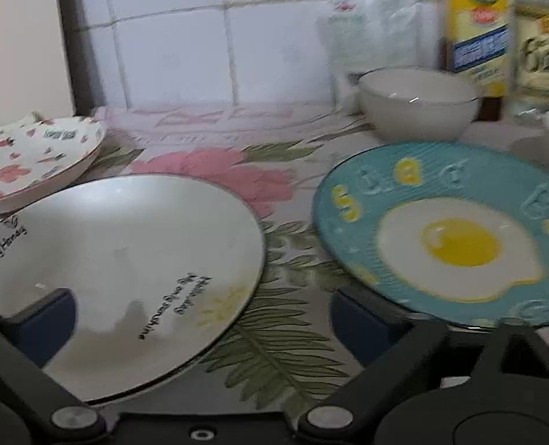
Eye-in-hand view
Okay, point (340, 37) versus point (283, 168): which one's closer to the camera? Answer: point (283, 168)
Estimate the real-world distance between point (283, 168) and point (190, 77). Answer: 22.6 centimeters
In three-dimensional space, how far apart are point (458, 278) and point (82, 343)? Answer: 21.6 centimeters
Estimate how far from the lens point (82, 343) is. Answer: 21.5 centimeters
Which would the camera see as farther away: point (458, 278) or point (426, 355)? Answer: point (458, 278)
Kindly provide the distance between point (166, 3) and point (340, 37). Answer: 21.4 centimeters
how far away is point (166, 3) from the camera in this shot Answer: 46.4 centimeters
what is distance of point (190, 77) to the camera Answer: 51.5 centimeters
